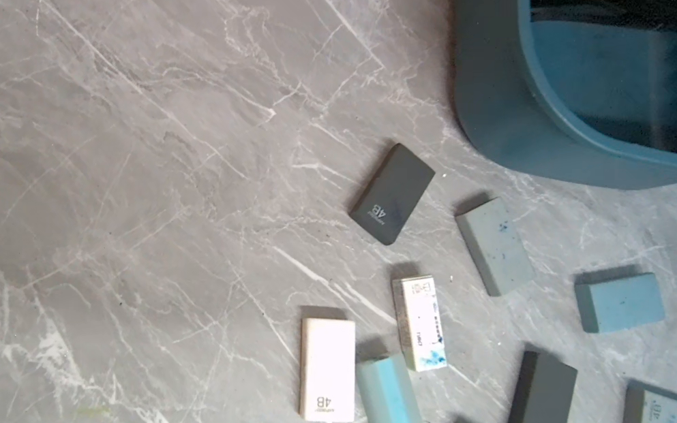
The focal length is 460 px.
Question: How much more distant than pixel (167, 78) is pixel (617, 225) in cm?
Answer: around 8.5 centimetres

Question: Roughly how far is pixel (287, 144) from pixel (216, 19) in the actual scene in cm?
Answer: around 7.2 centimetres

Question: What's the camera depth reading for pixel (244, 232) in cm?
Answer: around 22.1 centimetres

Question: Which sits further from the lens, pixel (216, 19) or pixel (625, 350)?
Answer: pixel (625, 350)

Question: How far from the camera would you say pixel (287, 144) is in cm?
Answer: around 23.9 centimetres

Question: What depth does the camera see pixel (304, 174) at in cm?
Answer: around 23.9 centimetres

